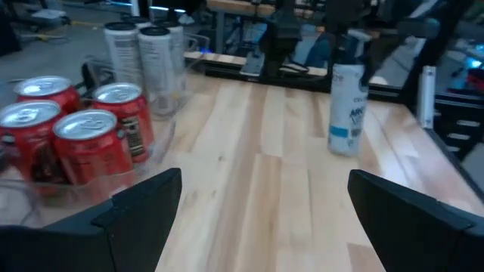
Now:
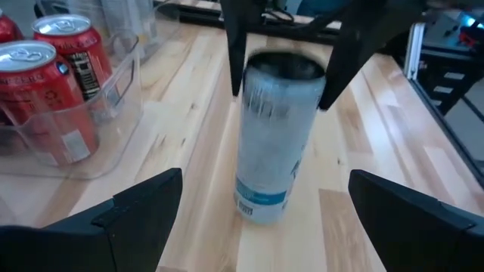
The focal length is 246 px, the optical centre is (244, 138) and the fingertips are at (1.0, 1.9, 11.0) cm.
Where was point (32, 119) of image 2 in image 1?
[93, 181]
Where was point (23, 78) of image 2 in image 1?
[89, 144]
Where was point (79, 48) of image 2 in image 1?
[131, 113]
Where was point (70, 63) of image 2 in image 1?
[122, 125]
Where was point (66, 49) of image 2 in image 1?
[120, 114]
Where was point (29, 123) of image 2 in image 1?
[89, 184]
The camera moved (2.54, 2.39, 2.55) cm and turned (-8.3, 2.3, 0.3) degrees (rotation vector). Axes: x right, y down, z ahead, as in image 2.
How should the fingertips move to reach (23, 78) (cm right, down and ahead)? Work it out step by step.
Match in image 1: (89, 144)
Lens distortion: small
Without the rotation = (89, 144) rotated by (8.3, -2.3, -0.3) degrees = (74, 109)
Disparity in x = 74 - 23 = 51 px
Pixels from centre = 74 - 244 = -170 px
Depth = (focal length * move right - pixels from centre * move ahead) / disparity = (246 * 2.54 - (-170) * 2.55) / 51 = (624.84 - (-433.5)) / 51 = 1058.34 / 51 = 20.8 cm
Right of the camera ≈ -18.9 cm
Down from the camera ≈ -5.2 cm
Offset = (right, down, depth) - fingertips = (-18.9, -5.2, 20.8) - (1.0, 1.9, 11.0) = (-19.9, -7.1, 9.8) cm
Between the fingers? no
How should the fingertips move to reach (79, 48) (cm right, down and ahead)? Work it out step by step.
Match in image 1: (131, 113)
Lens distortion: small
Without the rotation = (131, 113) rotated by (8.3, -2.3, -0.3) degrees = (115, 76)
Disparity in x = 115 - 79 = 36 px
Pixels from centre = 115 - 244 = -129 px
Depth = (focal length * move right - pixels from centre * move ahead) / disparity = (246 * 2.54 - (-129) * 2.55) / 36 = (624.84 - (-328.95)) / 36 = 953.79 / 36 = 26.5 cm
Right of the camera ≈ -18.0 cm
Down from the camera ≈ -9.8 cm
Offset = (right, down, depth) - fingertips = (-18.0, -9.8, 26.5) - (1.0, 1.9, 11.0) = (-19.0, -11.7, 15.5) cm
Between the fingers? no
